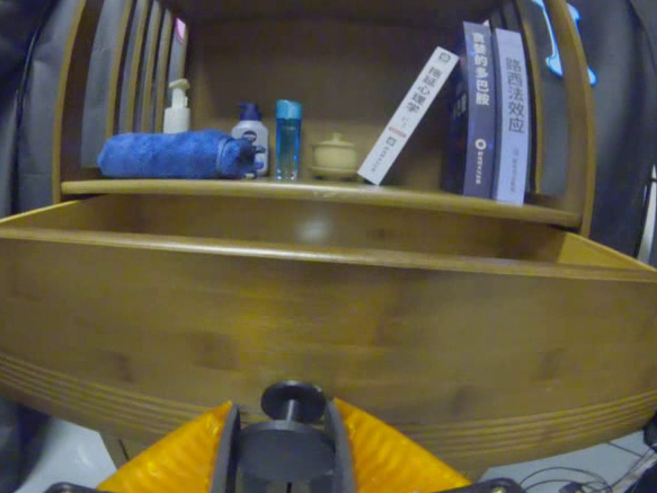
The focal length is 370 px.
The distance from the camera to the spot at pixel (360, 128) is 62.5 centimetres.
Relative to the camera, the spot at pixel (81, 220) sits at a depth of 29.9 centimetres.
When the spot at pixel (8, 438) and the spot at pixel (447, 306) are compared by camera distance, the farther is the spot at pixel (8, 438).
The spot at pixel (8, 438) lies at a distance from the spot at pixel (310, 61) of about 106.3 centimetres.
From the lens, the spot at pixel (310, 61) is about 59.9 centimetres away.
